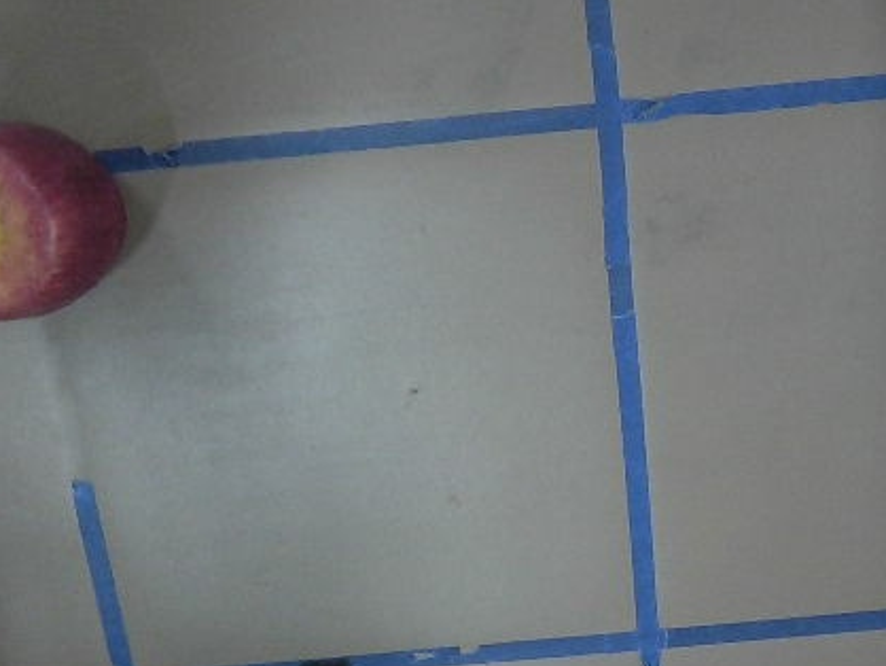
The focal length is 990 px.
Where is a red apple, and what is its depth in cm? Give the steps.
Pixel: (7, 215)
Edge pixels: (9, 124), (9, 319)
Size in pixels = 319 - 124 = 195 px
Actual size: about 7.0 cm
Distance from the camera = focal length * actual size / size in pixels = 990 * 7.0 / 195 = 35.5 cm
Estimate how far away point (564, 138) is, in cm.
39.8
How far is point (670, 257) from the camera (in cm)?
41.1
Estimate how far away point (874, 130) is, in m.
0.399
